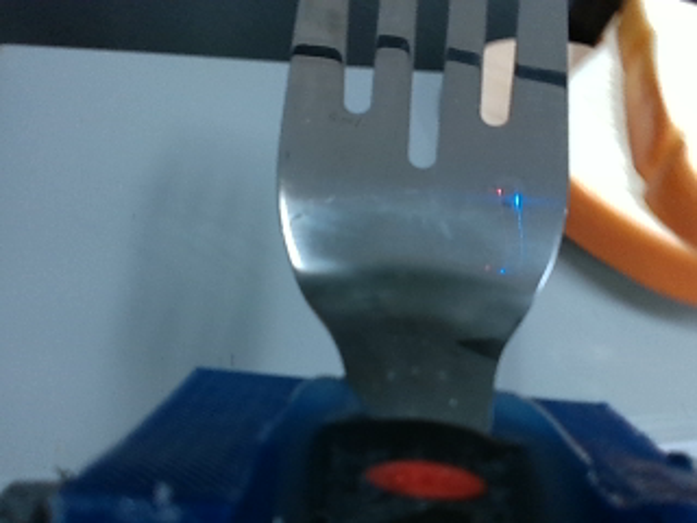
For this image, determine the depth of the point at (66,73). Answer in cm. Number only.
26.3
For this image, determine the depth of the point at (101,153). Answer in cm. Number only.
24.1
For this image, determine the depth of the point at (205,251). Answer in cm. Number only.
22.3
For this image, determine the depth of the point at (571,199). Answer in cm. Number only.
22.9
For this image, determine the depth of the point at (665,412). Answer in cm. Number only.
22.2
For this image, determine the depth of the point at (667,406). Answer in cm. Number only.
22.4
